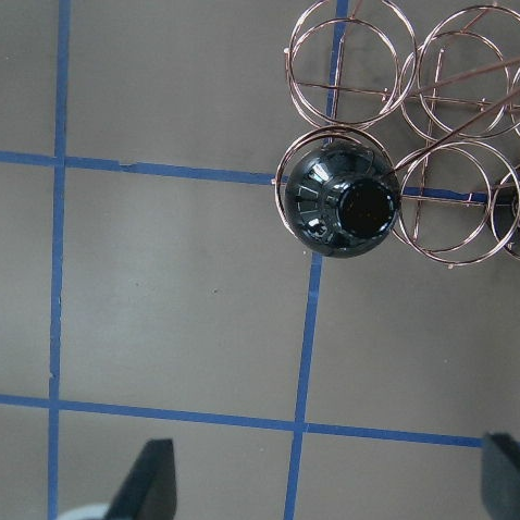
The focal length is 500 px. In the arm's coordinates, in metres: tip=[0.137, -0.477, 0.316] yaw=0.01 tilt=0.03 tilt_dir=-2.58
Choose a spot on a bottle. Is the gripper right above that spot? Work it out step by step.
Bottle: at (342, 198)
Spot straight below the gripper: (309, 285)
Error right in the picture ≈ 0.010 m
Error up in the picture ≈ 0.079 m
Picture right, in the arm's axes = (cos(yaw), sin(yaw)) = (cos(0.01), sin(0.01)) = (1.000, 0.010)
Picture up, in the arm's axes = (-sin(yaw), cos(yaw)) = (-0.010, 1.000)
Move = error right · picture right + error up · picture up = 0.010 · (1.000, 0.010) + 0.079 · (-0.010, 1.000) = (0.009, 0.079) m
New position = tip + move = (0.137, -0.477) + (0.009, 0.079) = (0.146, -0.398) m
Distance to move = √(0.009² + 0.079²) = 0.080 m
Lined up (within 0.02 m)? 0.080 ≥ 0.02, so no
